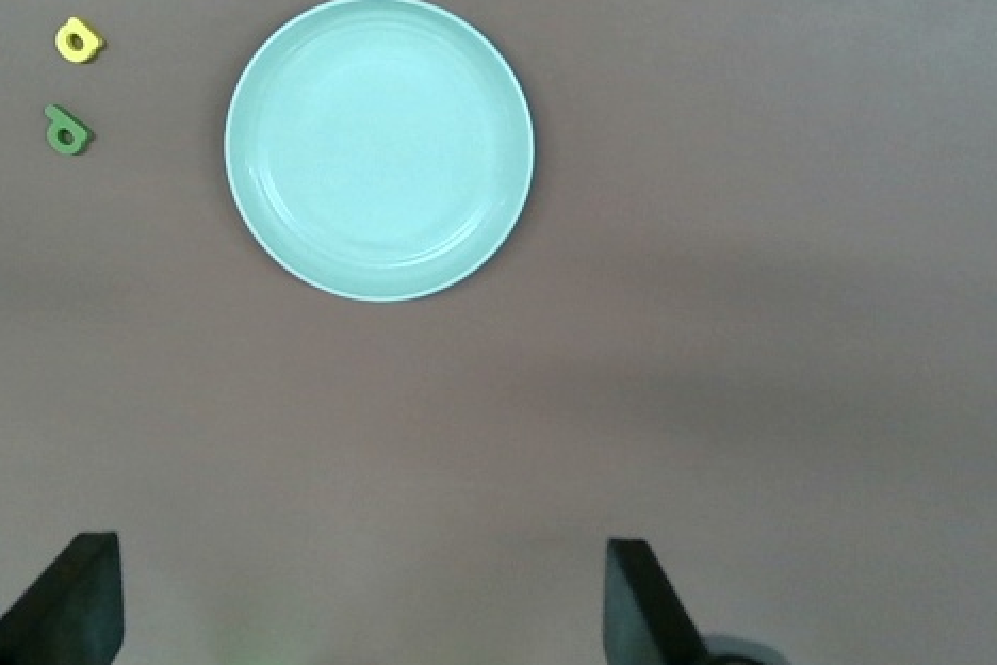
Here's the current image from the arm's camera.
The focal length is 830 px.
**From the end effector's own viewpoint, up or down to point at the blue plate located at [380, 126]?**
up

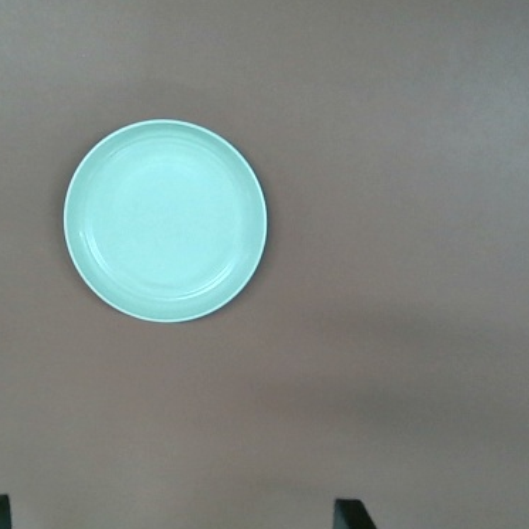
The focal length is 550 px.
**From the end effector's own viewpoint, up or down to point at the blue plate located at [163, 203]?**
up

